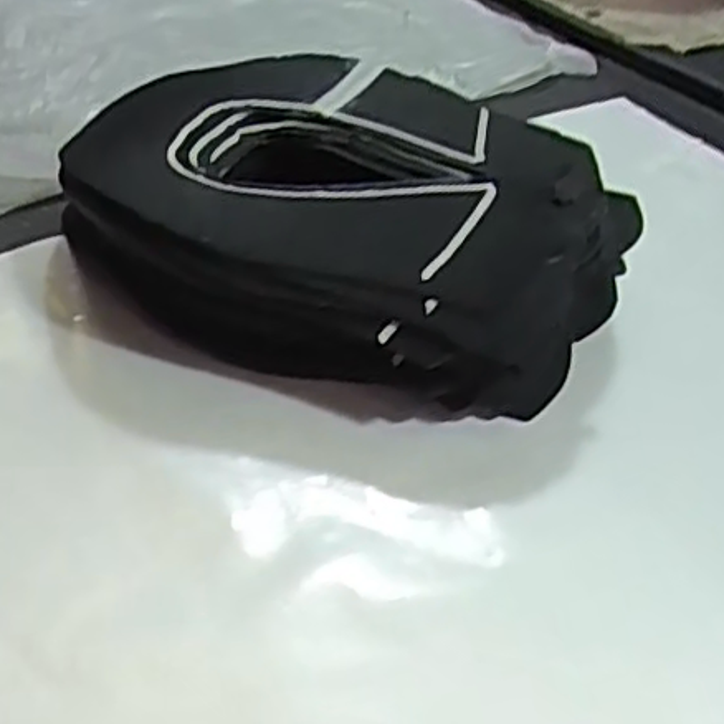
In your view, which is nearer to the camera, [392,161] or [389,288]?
[389,288]

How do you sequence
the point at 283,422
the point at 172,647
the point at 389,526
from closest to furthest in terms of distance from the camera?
1. the point at 172,647
2. the point at 389,526
3. the point at 283,422

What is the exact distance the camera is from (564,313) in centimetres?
43.9

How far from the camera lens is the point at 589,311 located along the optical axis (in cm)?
47.8

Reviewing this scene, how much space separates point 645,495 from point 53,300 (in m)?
0.31

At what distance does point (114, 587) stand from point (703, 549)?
0.22m

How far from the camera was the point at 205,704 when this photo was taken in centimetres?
31.8

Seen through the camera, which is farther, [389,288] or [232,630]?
[389,288]

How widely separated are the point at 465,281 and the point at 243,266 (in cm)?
9.3

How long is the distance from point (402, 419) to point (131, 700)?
168 millimetres

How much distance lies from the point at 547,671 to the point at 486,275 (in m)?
0.16

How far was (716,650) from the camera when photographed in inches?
13.19

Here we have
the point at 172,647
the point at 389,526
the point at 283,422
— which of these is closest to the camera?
the point at 172,647

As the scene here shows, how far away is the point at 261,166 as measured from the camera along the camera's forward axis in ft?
1.65

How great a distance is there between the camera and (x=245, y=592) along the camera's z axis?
13.79 inches

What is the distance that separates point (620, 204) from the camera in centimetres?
56.9

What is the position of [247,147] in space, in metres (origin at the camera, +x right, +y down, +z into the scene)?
(-0.059, -0.111, 0.498)

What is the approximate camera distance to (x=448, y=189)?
0.43 meters

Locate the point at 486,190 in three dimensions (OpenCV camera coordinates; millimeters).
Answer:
(54, -74, 421)

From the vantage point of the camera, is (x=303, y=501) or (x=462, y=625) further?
(x=303, y=501)

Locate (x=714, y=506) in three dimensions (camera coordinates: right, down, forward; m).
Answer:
(0.140, 0.057, 0.390)

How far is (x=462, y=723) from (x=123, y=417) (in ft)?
0.67

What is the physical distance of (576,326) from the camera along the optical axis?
463mm
